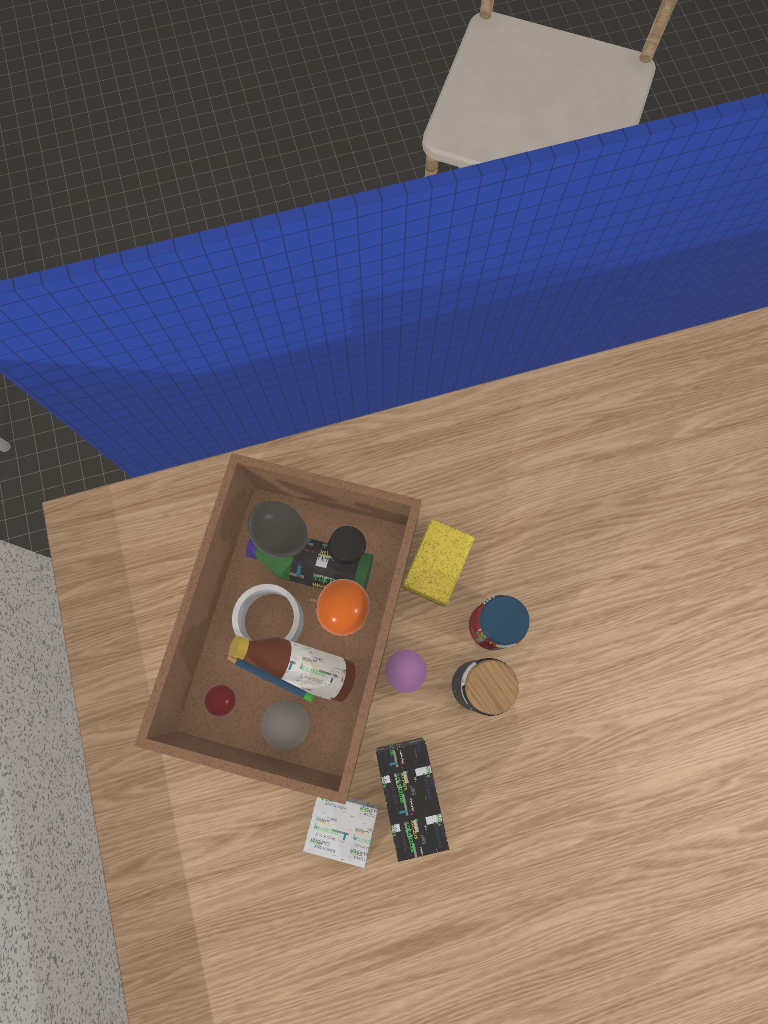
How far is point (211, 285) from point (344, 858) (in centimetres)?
79.4

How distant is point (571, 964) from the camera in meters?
0.82

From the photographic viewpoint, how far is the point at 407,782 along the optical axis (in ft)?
2.66

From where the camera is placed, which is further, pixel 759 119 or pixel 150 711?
pixel 759 119

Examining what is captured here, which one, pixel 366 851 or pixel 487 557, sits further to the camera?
pixel 487 557

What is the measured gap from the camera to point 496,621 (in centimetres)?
82.7

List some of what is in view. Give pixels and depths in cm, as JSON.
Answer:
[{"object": "ball", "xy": [406, 671], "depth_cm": 85.8}, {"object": "bowl", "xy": [277, 529], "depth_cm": 89.3}]

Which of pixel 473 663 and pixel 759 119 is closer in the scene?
pixel 473 663

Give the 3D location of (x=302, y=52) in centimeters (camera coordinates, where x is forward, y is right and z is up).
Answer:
(206.5, -25.8, 145.3)

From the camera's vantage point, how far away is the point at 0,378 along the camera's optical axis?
1.79 m

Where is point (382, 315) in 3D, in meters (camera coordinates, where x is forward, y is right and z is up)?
(1.138, -0.003, 0.343)

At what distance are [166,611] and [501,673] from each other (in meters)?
0.48

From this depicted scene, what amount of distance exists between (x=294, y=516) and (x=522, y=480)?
346 mm

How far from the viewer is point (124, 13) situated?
210.5 cm

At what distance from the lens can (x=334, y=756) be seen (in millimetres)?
883

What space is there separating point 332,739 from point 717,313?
1.35 metres

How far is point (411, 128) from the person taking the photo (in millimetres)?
1993

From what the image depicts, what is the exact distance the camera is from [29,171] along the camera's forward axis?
6.413ft
